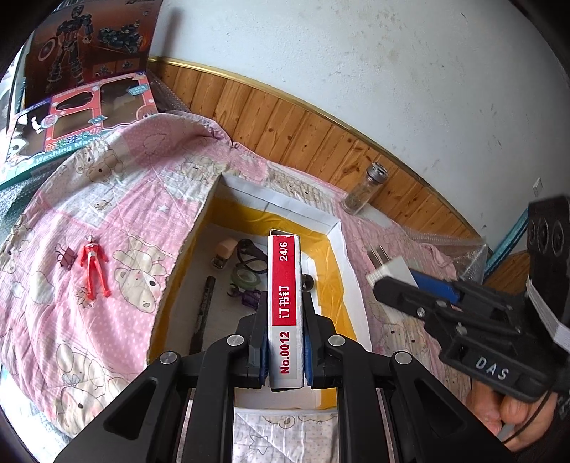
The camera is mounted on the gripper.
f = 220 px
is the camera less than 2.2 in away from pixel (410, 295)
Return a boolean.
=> false
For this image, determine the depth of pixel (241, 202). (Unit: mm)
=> 355 mm
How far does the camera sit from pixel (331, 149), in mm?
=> 655 mm
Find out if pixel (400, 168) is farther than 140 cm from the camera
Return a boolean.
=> false
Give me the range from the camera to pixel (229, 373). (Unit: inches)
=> 2.5 in
